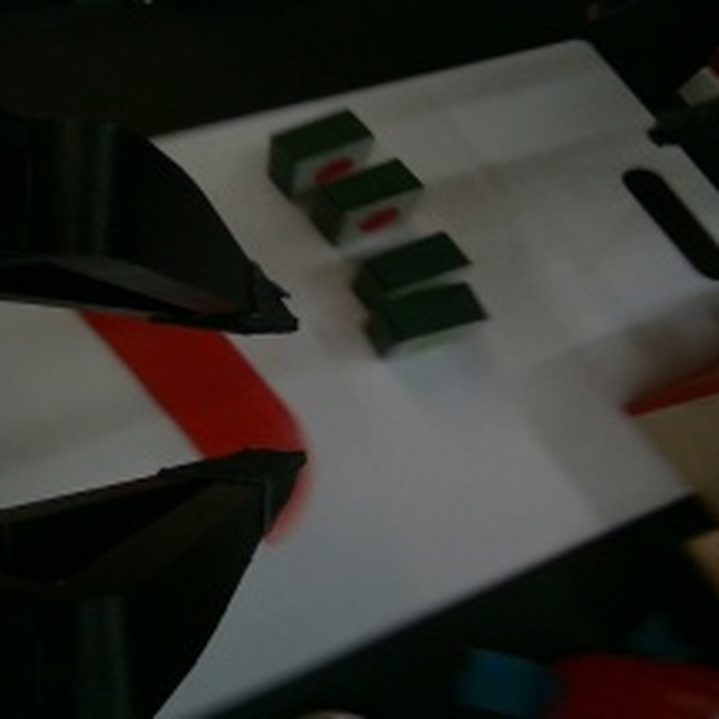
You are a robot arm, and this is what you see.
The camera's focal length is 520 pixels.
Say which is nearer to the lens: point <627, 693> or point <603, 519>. point <627, 693>
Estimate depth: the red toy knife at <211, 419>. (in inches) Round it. about 10 in
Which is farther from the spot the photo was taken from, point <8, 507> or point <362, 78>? point <362, 78>
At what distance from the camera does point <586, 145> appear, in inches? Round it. about 13 in
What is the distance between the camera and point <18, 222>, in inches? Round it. about 3 in
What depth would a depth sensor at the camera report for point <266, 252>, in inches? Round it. about 11 in
